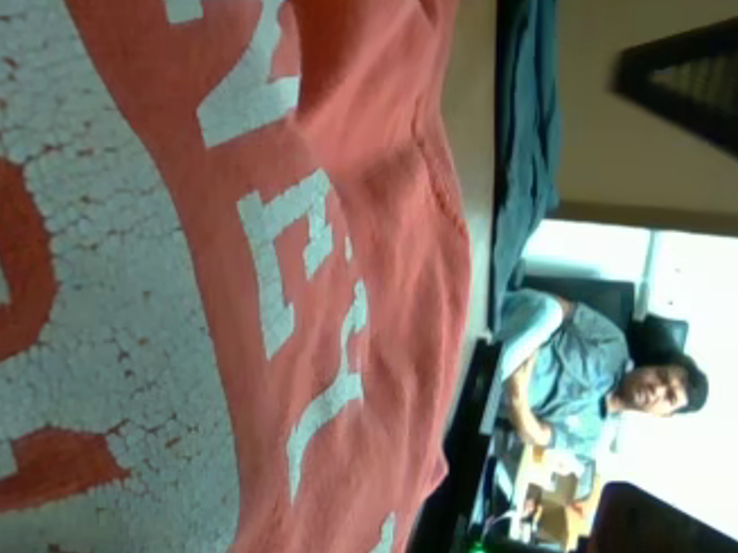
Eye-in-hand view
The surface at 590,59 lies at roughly 0.8m from the camera.
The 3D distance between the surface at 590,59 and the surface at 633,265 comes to 2.2m.
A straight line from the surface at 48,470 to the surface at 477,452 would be 0.5m long.
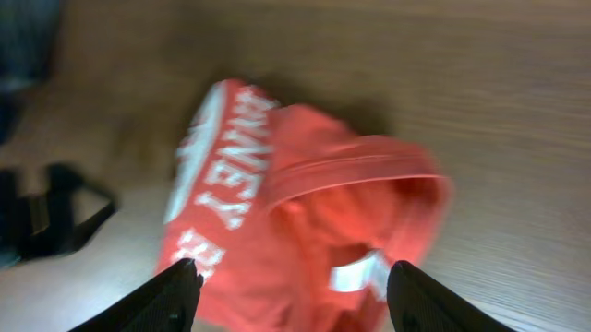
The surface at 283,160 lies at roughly 0.2m from the camera.
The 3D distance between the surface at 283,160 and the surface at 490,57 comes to 0.2m.
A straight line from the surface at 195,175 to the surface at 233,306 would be 0.1m long.
